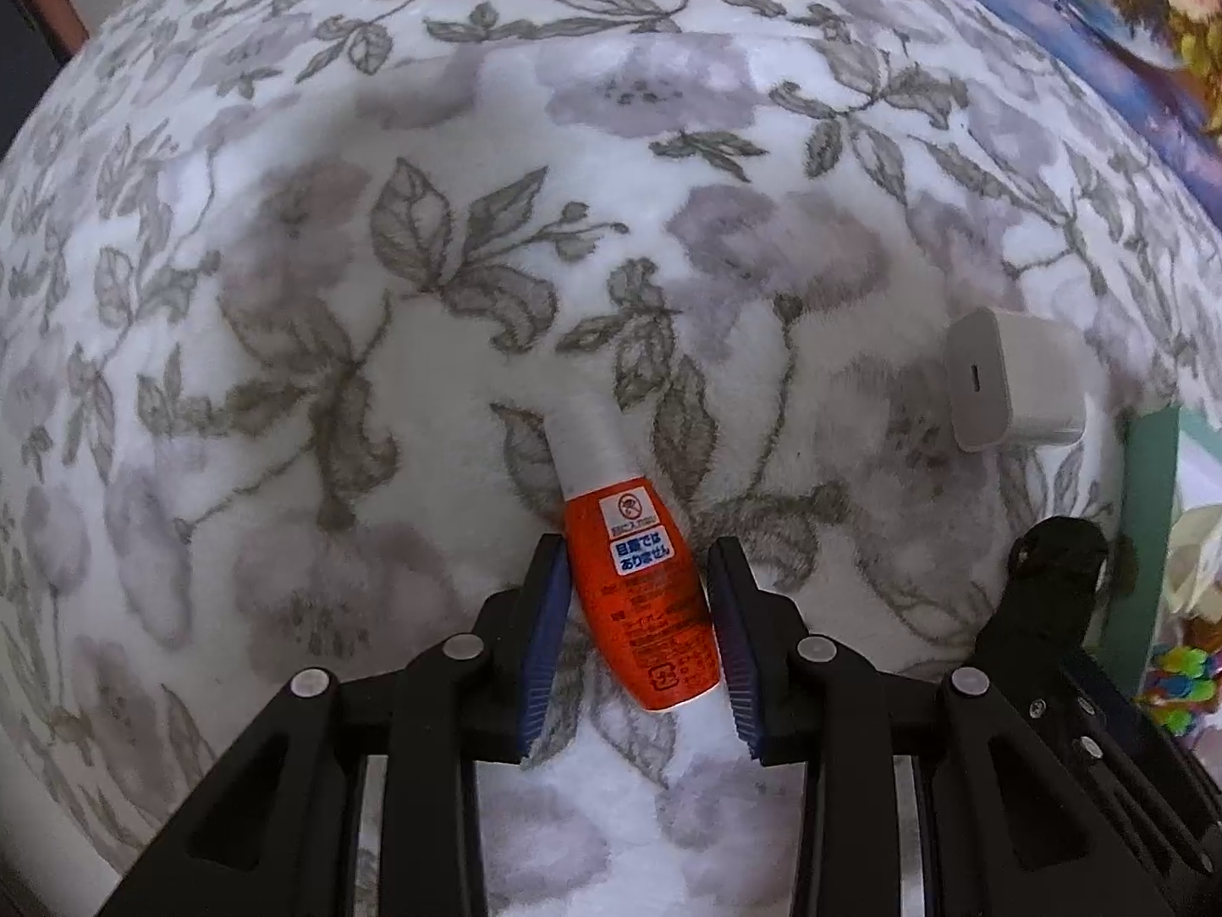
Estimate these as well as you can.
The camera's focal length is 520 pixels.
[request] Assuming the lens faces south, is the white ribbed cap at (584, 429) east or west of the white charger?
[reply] east
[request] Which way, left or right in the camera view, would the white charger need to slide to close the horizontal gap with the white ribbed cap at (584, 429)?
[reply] left
